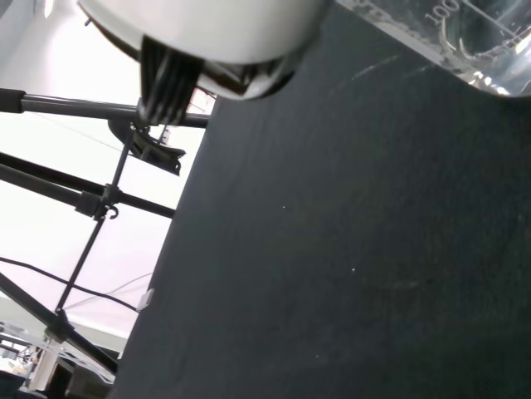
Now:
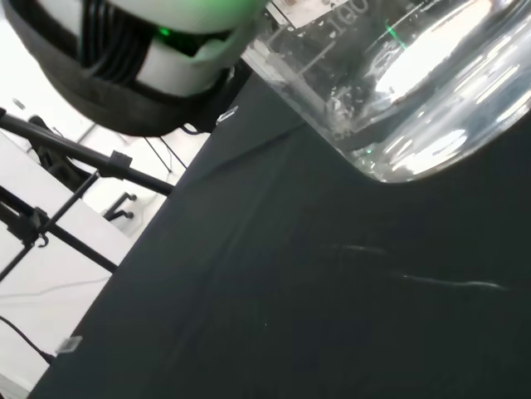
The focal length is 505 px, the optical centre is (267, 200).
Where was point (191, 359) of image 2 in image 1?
[226, 273]
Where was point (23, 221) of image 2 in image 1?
[85, 197]
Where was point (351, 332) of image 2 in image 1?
[368, 172]
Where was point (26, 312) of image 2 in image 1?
hidden
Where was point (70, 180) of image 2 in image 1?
[163, 161]
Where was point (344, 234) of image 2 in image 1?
[353, 65]
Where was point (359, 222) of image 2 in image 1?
[368, 41]
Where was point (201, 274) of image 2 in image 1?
[231, 185]
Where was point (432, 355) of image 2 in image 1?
[469, 151]
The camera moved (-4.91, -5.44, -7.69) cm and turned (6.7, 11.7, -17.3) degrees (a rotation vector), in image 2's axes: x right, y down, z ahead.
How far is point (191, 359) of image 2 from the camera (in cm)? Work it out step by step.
In image 1: (226, 273)
Lens distortion: small
With the camera's turn undone = (226, 273) rotated by (-6.7, -11.7, 17.3) degrees = (87, 306)
Disparity in x = 87 - 191 = -104 px
Pixels from centre = 87 - 267 = -180 px
Depth = (focal length * move right - pixels from centre * move ahead) / disparity = (505 * (-4.91) - (-180) * (-7.69)) / (-104) = (-2479.55 - 1384.2) / (-104) = -3863.75 / (-104) = 37.2 cm
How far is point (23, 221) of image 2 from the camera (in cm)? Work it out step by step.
In image 1: (85, 197)
Lens distortion: small
With the camera's turn undone = (85, 197) rotated by (-6.7, -11.7, 17.3) degrees = (-40, 182)
Disparity in x = -40 - 23 = -63 px
Pixels from centre = -40 - 267 = -307 px
Depth = (focal length * move right - pixels from centre * move ahead) / disparity = (505 * (-4.91) - (-307) * (-7.69)) / (-63) = (-2479.55 - 2360.83) / (-63) = -4840.38 / (-63) = 76.8 cm
